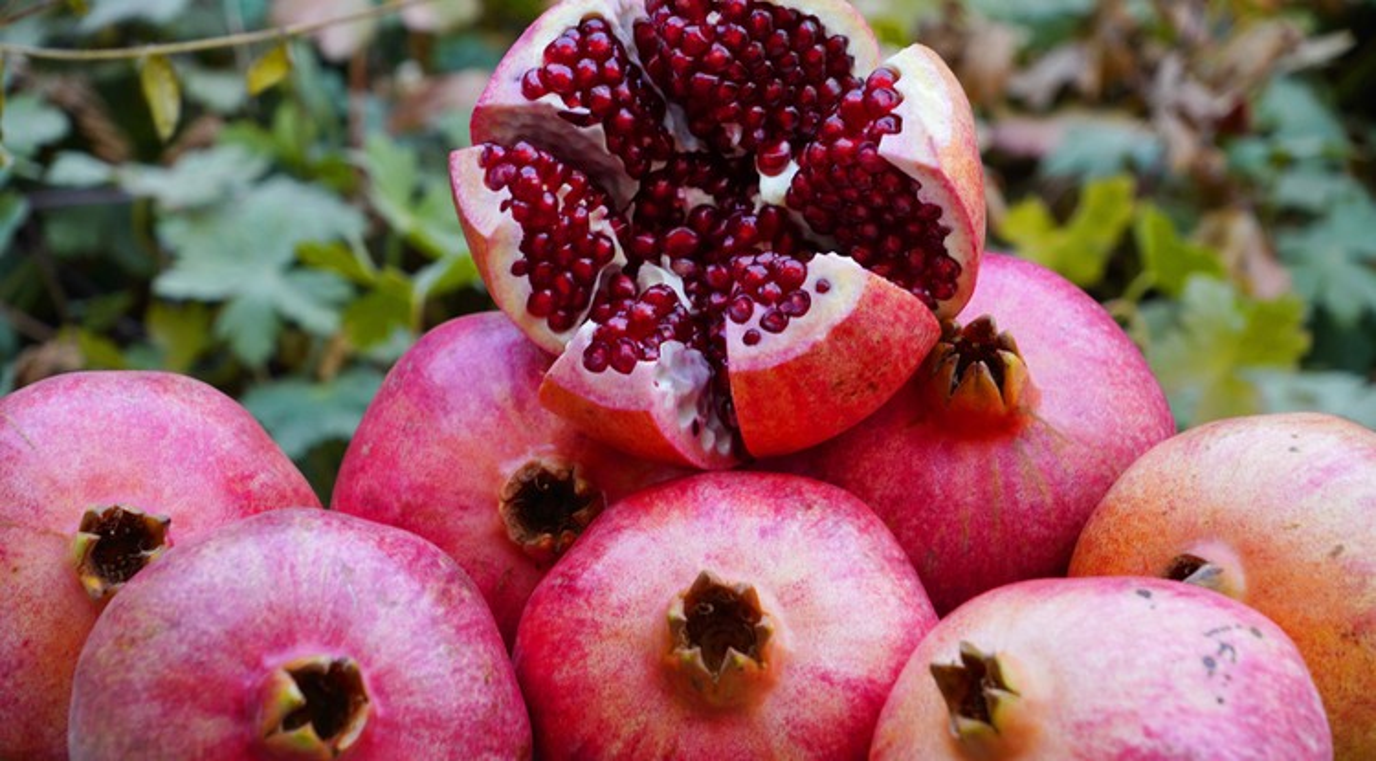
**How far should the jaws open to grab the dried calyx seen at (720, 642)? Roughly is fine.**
22 millimeters

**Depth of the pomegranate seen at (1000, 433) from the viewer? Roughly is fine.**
468 millimeters

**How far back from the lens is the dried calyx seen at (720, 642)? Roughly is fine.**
425 millimeters

